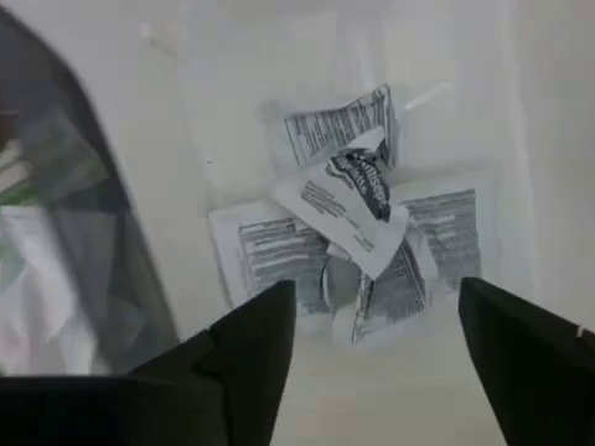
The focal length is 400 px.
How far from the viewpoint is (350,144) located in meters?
0.146

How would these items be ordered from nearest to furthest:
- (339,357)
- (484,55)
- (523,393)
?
(523,393), (484,55), (339,357)

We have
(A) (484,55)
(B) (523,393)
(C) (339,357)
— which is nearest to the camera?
(B) (523,393)

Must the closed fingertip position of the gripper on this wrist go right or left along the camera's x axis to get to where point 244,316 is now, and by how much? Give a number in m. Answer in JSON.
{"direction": "left", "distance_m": 0.032}

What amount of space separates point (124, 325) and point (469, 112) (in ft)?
0.541

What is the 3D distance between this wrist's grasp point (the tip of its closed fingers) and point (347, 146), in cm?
6.1

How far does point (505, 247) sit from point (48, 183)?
0.595 feet

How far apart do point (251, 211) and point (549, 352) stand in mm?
116

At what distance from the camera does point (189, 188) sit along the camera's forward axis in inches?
6.32

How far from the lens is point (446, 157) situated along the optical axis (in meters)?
0.149

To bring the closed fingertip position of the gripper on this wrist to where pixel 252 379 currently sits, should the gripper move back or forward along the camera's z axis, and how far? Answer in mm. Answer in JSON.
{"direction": "back", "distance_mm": 37}

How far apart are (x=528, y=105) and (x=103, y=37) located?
0.514ft

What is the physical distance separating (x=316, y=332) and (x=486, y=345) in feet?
0.298

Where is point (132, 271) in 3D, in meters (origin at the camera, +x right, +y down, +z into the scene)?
(-0.067, 0.020, 0.170)

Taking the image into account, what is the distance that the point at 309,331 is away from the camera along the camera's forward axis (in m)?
0.168

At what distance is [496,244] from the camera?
157 millimetres

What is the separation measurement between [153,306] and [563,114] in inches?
6.97

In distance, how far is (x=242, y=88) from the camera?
0.491 ft

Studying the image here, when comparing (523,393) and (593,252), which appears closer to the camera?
(523,393)

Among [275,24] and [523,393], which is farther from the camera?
[275,24]

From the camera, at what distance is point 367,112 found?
0.146 meters

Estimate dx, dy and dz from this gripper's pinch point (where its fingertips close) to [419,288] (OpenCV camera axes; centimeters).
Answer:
(2.8, 0.7, 5.1)

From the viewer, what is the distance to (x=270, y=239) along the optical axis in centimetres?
15.9

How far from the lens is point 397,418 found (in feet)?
0.535

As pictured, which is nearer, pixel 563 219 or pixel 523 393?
pixel 523 393

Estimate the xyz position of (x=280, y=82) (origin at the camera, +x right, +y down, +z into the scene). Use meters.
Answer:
(-0.006, -0.051, 0.148)

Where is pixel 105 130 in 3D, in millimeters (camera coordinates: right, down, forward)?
(-72, -35, 159)
